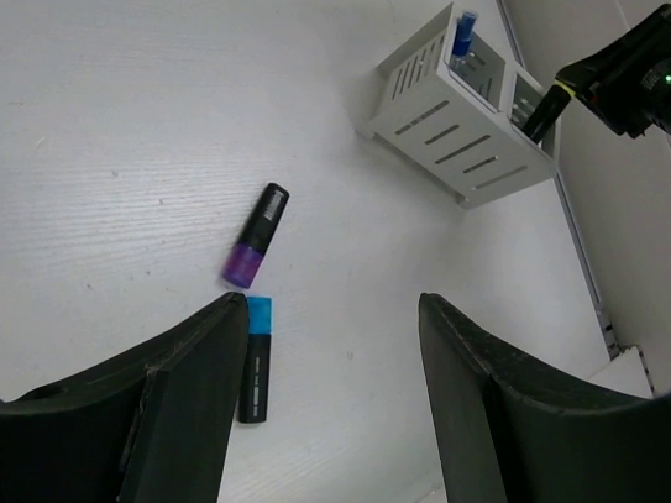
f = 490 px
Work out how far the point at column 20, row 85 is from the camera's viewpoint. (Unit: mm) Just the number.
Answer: 369
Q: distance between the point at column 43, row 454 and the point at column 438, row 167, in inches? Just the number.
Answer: 21.3
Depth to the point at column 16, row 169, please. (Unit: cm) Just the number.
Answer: 35.6
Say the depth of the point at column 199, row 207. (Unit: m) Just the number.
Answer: 0.425
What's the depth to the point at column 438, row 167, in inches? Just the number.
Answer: 22.0
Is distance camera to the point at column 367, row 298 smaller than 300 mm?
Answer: No
